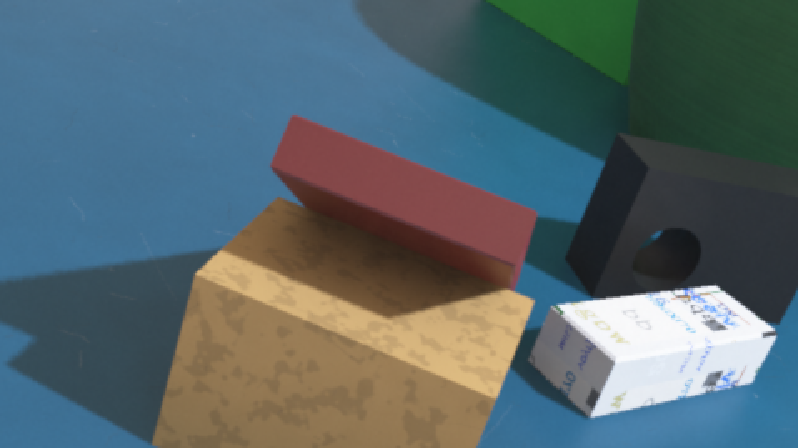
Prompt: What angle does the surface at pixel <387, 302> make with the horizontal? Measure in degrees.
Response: ~0 deg.

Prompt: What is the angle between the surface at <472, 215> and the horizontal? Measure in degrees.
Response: ~59 deg.

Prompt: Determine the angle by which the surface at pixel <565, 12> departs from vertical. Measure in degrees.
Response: ~0 deg.

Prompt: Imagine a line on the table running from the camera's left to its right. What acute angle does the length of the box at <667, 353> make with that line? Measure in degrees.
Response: ~36 deg.

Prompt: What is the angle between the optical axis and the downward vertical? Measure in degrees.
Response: ~65 deg.

